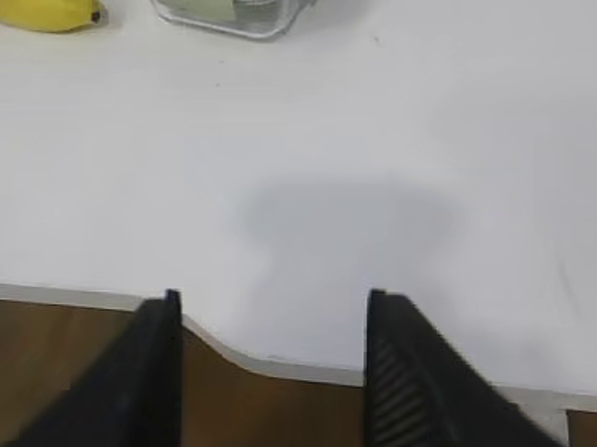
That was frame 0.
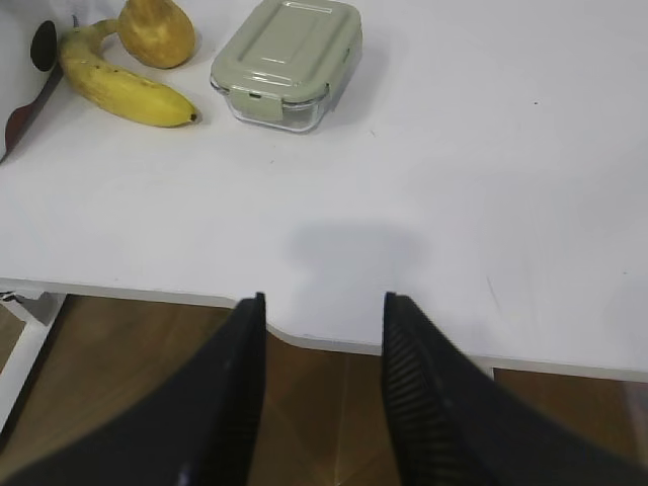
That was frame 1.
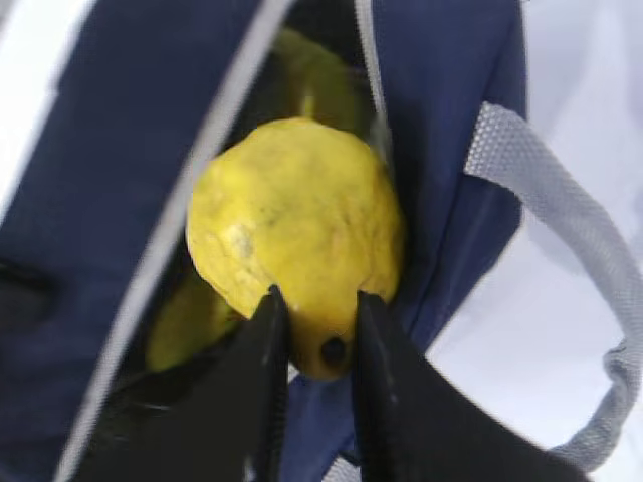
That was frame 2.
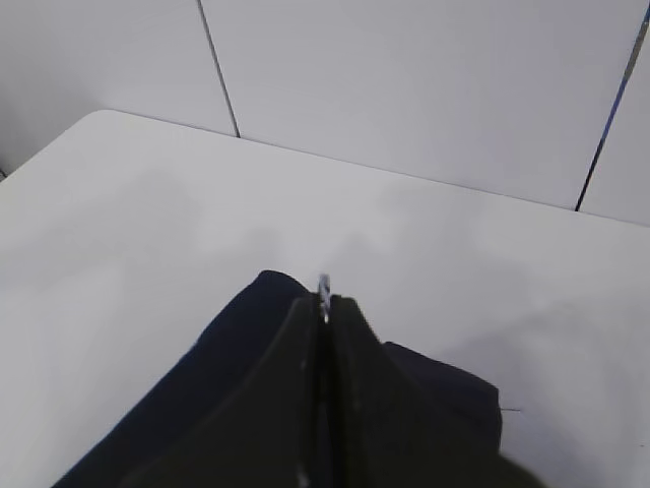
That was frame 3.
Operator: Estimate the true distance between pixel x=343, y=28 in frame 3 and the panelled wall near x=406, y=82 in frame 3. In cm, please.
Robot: approx. 7.7 cm
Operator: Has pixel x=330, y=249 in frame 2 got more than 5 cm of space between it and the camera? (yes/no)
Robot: yes
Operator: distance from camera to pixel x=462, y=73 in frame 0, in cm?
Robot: approx. 42.6 cm
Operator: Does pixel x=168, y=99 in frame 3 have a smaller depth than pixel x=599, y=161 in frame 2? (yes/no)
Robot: no
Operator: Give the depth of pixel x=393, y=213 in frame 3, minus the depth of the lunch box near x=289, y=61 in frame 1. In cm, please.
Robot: 11.7 cm
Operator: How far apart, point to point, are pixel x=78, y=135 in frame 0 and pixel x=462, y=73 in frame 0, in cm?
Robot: approx. 21.1 cm
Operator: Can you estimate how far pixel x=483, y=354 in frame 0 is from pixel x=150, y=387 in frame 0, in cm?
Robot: approx. 26.5 cm
